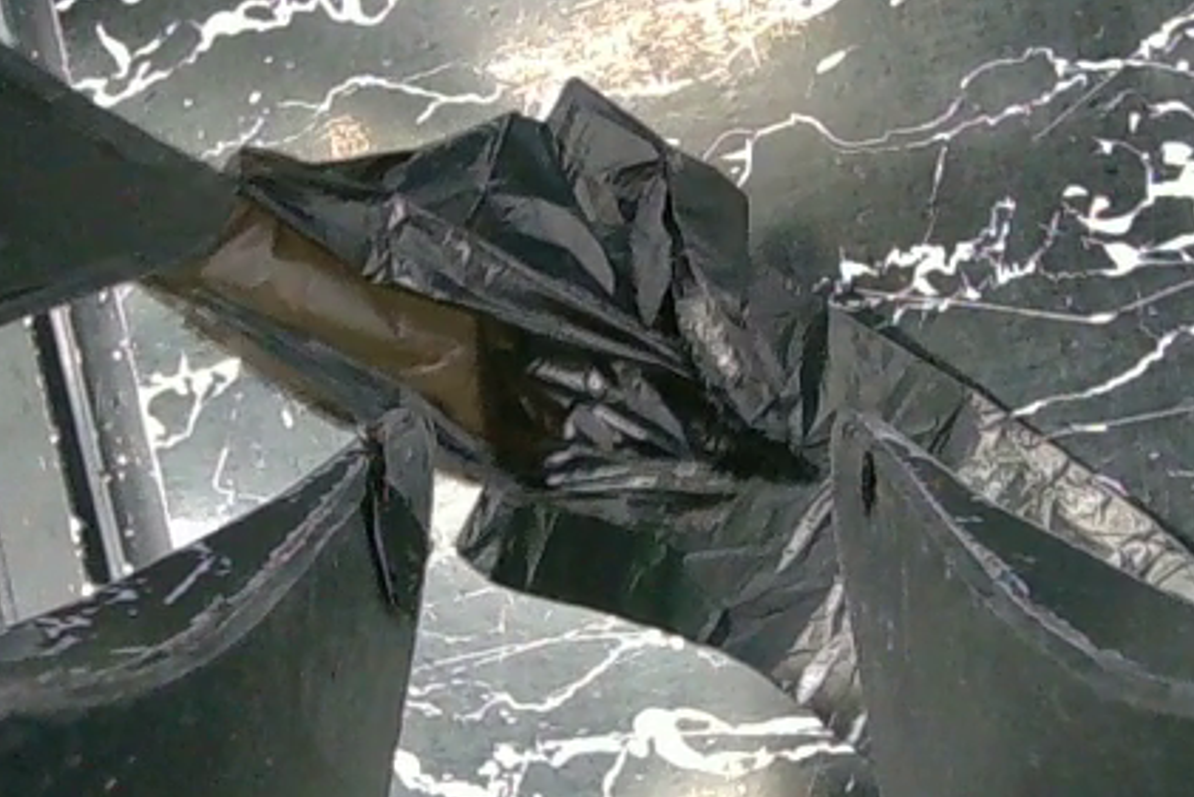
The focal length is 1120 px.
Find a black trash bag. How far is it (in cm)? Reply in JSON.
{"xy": [540, 285], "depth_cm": 19.7}
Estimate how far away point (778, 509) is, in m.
0.36
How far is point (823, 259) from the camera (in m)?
0.36
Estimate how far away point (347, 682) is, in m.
0.10
